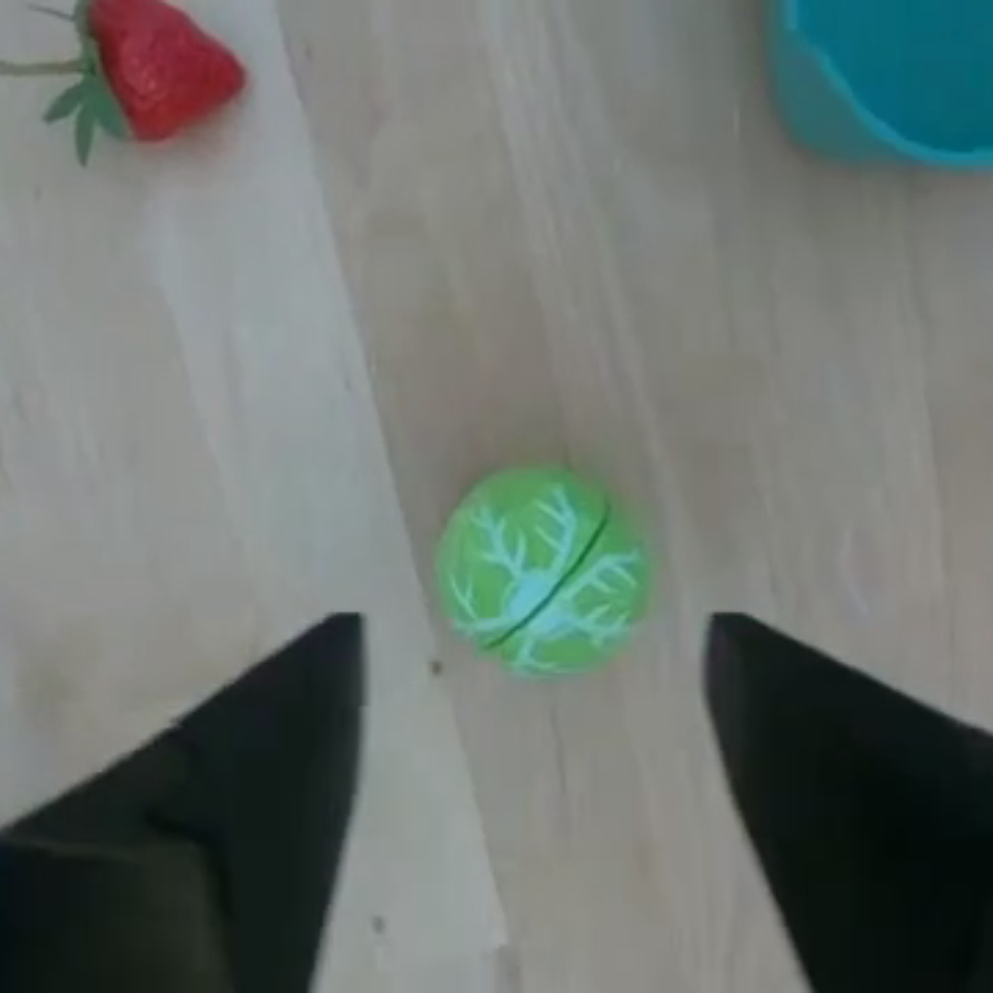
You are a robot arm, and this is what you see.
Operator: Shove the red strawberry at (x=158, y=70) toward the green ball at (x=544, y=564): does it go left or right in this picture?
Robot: right
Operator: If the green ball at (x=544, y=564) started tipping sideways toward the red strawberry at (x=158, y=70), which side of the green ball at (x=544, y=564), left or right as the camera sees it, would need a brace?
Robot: left
